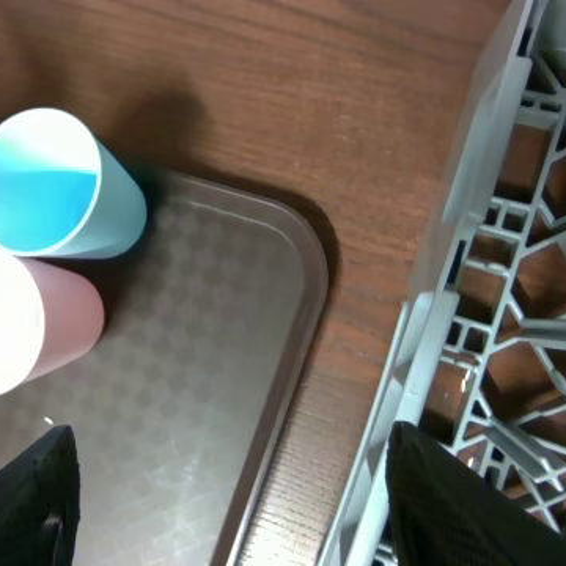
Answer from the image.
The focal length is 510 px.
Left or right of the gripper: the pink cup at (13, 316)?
left
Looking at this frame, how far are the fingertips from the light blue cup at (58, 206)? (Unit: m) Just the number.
0.246
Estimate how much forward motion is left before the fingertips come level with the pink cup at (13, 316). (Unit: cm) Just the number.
16.3
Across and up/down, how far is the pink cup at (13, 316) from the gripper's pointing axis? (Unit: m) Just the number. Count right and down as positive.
(-0.119, 0.057)
